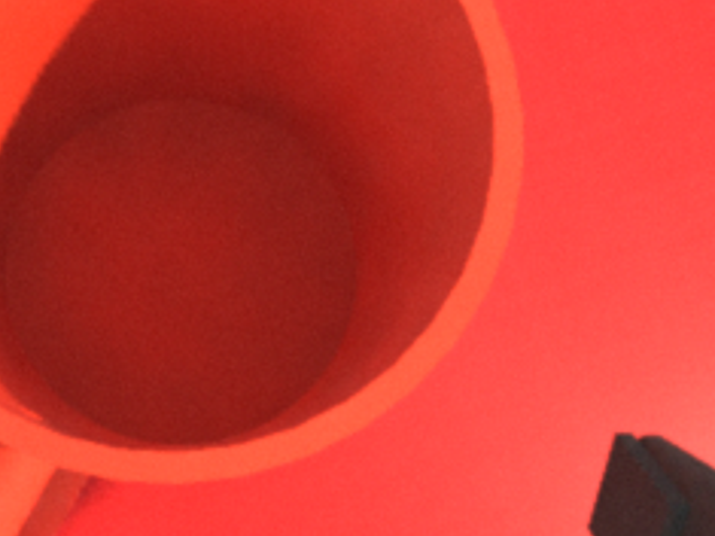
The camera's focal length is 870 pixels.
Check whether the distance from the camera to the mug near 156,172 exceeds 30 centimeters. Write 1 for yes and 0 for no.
0

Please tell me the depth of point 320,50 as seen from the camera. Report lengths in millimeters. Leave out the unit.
135

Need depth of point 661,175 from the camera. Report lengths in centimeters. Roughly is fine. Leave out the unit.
19

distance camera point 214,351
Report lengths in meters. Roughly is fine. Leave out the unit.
0.16

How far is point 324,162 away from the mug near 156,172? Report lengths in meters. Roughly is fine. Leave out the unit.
0.03

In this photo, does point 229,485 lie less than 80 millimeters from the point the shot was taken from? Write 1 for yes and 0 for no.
0

